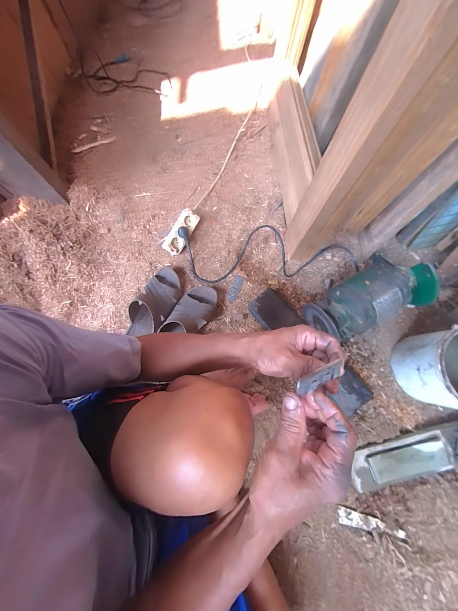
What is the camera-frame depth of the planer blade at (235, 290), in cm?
76.4
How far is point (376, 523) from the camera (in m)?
0.53
